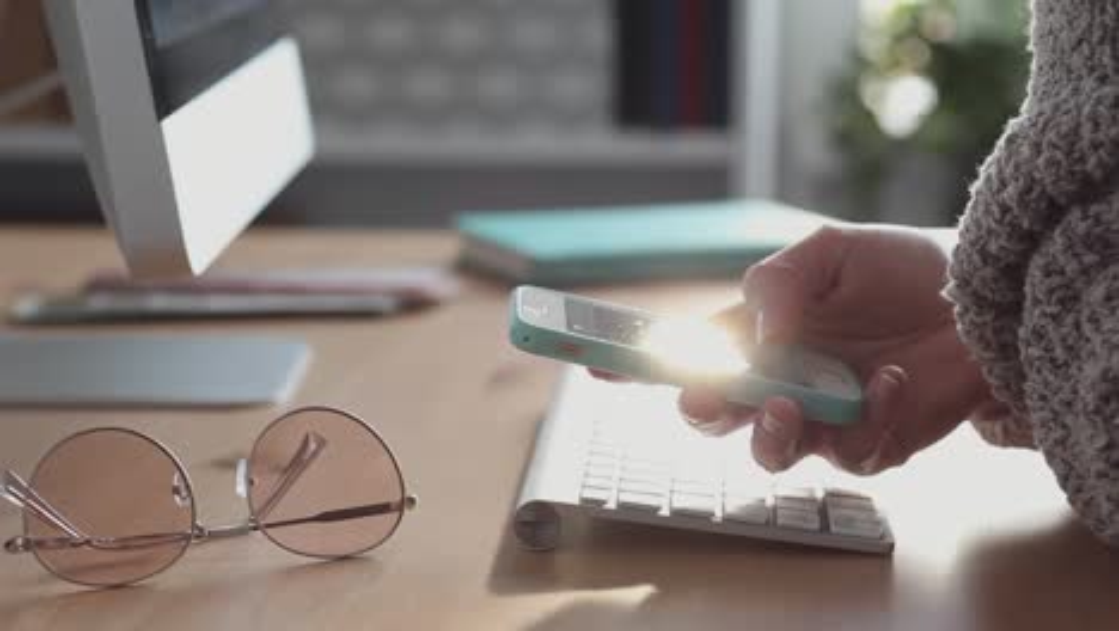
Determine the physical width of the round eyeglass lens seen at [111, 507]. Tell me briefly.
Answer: Close to 5.2 cm.
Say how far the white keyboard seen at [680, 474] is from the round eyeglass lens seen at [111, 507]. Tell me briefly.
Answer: About 19.9 cm apart.
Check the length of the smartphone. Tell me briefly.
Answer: Probably 12.4 cm.
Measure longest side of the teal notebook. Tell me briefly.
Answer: About 18.1 cm.
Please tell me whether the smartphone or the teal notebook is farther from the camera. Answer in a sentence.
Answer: I think the teal notebook.
